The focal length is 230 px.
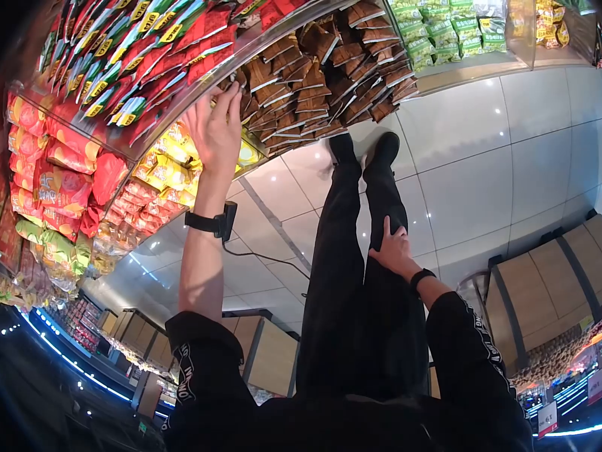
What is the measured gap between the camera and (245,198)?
141.5 cm

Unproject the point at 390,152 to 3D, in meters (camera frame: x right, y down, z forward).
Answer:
(0.408, -0.343, 0.969)

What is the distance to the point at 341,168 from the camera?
998 millimetres

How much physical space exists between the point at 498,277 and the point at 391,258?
133.7cm

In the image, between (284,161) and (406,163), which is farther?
(284,161)

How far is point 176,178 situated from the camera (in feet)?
1.428

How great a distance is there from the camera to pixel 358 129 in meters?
1.001

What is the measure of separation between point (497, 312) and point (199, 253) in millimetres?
1806

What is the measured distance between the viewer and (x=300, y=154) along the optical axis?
10.299ft

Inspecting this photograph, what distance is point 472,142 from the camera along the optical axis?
0.851m

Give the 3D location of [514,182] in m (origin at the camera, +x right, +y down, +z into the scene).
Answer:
(1.234, -0.258, 0.887)

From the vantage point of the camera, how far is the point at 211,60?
151 mm

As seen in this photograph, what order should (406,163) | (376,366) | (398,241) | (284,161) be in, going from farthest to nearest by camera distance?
(284,161) → (406,163) → (398,241) → (376,366)

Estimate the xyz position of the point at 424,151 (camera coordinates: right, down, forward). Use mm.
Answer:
(595, -366, 964)

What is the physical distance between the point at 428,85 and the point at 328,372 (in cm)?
64.0

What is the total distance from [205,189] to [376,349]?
1.484 ft

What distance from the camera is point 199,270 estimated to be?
12.34 inches

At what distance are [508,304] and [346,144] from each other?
4.603 feet

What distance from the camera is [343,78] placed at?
0.299 m

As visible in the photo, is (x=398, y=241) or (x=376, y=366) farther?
(x=398, y=241)

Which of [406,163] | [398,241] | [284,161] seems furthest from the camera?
[284,161]

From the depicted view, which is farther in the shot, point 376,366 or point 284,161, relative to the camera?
point 284,161

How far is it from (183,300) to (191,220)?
12.4 centimetres
